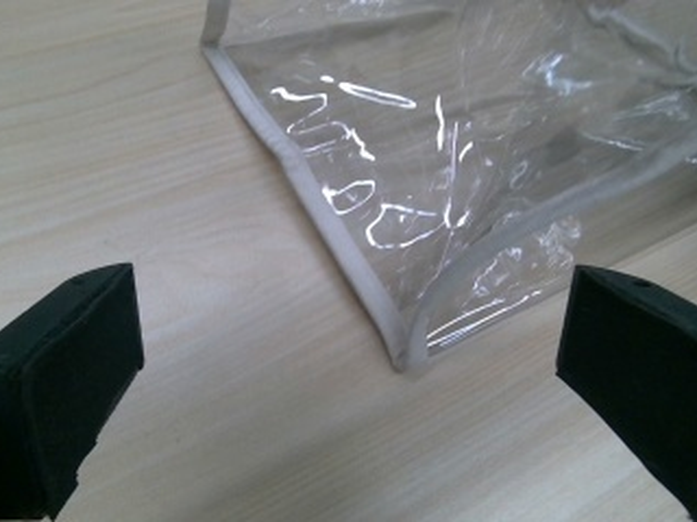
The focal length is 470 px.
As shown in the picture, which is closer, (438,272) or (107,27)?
(438,272)

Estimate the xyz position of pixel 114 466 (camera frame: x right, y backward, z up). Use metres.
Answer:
(-0.079, -0.153, -0.070)

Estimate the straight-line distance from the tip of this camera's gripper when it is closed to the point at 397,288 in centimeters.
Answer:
9.1

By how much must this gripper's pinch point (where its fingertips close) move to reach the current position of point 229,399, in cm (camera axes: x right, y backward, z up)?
(-4.3, -5.6, -4.3)

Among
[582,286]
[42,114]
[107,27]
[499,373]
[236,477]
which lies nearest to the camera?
[582,286]

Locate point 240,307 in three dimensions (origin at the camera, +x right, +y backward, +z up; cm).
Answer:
(-4.3, -18.7, -1.9)

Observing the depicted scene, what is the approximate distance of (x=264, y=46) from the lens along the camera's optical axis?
261 millimetres

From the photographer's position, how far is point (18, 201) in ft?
0.631

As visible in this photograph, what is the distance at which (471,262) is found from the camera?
0.215 m

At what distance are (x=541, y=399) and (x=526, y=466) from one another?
0.027 m

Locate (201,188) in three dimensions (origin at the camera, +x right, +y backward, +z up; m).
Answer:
(-0.067, -0.210, 0.033)

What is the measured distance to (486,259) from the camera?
21.6 centimetres

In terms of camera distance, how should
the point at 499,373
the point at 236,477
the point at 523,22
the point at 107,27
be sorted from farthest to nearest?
the point at 523,22
the point at 107,27
the point at 499,373
the point at 236,477

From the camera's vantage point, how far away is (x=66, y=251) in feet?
0.609

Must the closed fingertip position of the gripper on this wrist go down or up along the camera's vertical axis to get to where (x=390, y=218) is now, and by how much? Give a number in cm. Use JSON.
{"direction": "up", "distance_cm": 2.7}

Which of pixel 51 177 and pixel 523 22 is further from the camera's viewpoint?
pixel 523 22

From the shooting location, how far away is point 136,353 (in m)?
0.087

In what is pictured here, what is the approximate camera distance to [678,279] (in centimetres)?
22.7

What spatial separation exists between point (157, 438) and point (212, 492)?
0.027 m

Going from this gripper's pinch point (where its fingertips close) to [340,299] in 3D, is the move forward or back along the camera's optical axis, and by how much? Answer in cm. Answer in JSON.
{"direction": "forward", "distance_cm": 8.2}

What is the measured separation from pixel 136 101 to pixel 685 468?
0.810 feet

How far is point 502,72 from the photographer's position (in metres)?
0.279

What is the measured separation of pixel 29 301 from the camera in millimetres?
173

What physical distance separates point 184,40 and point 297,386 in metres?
0.201

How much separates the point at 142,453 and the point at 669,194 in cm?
27.0

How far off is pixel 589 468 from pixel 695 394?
129 mm

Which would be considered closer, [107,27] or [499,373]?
[499,373]
